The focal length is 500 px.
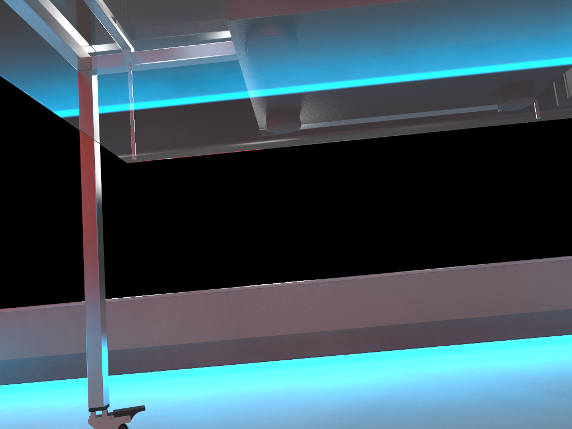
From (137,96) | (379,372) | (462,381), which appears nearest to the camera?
(137,96)

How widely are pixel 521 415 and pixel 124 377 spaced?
1.22 m

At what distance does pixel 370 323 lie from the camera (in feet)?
4.82

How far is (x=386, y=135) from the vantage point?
840 mm

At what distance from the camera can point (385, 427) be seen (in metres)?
0.80

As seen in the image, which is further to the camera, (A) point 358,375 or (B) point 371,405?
(A) point 358,375

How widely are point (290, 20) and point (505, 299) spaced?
127 cm

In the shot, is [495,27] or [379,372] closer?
[495,27]

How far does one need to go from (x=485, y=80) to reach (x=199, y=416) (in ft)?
2.62

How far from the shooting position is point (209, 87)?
58cm

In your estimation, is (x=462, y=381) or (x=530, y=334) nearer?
(x=462, y=381)

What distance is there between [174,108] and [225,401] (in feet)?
2.37

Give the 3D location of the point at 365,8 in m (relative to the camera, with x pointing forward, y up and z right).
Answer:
(0.44, 0.18, 0.07)

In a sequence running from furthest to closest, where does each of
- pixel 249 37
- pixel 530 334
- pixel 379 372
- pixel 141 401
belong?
pixel 530 334, pixel 379 372, pixel 141 401, pixel 249 37

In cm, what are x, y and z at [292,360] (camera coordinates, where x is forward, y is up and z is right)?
(164, -48, 2)

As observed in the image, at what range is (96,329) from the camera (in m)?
0.81

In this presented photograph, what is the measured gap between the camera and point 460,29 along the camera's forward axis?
1.63ft

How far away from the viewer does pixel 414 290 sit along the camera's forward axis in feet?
4.85

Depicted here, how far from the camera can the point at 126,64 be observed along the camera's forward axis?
1.66 ft

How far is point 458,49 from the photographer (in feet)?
1.78

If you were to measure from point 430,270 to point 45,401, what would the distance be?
44.4 inches

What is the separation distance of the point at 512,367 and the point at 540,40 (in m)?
0.89

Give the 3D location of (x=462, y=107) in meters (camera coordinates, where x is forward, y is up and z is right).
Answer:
(0.73, 0.16, 0.26)
